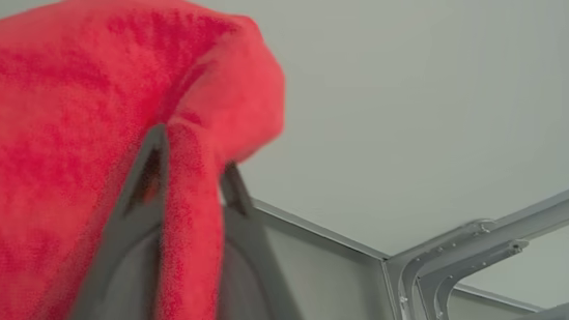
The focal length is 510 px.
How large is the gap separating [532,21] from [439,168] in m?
0.242

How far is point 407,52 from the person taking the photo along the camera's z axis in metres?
0.534

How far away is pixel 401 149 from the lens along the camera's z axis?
2.175 ft

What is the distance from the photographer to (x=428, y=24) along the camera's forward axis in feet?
1.660

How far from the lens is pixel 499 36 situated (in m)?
0.524

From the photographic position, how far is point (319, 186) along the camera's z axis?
729 mm

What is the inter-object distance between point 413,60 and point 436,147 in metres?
0.161

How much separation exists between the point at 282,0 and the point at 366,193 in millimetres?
357

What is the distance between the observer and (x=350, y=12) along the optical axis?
0.489 meters

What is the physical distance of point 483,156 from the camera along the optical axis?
0.690 m

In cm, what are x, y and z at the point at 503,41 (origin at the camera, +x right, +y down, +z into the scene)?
(21.1, -11.7, 52.9)

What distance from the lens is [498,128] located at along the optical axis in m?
0.645

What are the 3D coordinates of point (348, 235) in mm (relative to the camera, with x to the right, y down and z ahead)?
(96, 117, 846)

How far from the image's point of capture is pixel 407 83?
567 millimetres

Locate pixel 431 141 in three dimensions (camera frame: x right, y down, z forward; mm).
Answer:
(174, -25, 654)
